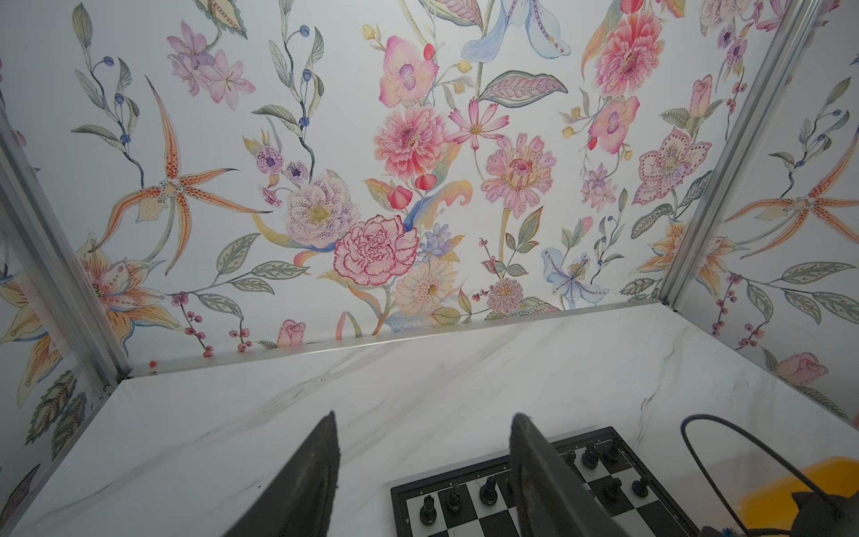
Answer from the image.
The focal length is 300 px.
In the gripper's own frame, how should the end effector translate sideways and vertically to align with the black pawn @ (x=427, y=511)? 0.5 centimetres right and 27.3 centimetres down
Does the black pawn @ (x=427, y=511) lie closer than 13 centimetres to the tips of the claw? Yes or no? no
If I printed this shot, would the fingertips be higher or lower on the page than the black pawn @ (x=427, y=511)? higher
